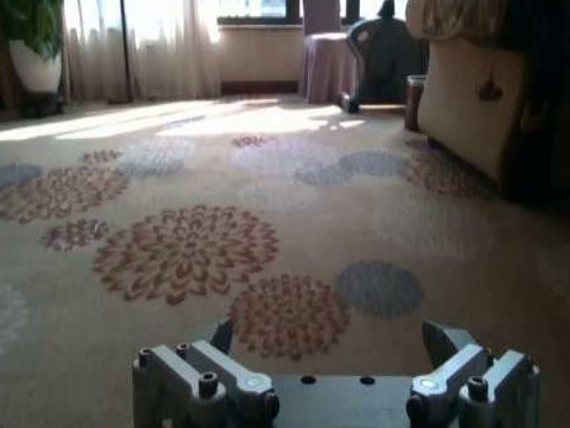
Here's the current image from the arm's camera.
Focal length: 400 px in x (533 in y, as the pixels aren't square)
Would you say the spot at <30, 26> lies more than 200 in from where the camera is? No
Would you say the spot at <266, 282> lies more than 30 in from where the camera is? Yes
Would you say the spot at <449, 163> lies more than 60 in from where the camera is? Yes
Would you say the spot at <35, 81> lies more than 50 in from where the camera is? Yes
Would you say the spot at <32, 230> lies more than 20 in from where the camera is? Yes
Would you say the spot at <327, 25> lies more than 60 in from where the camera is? Yes
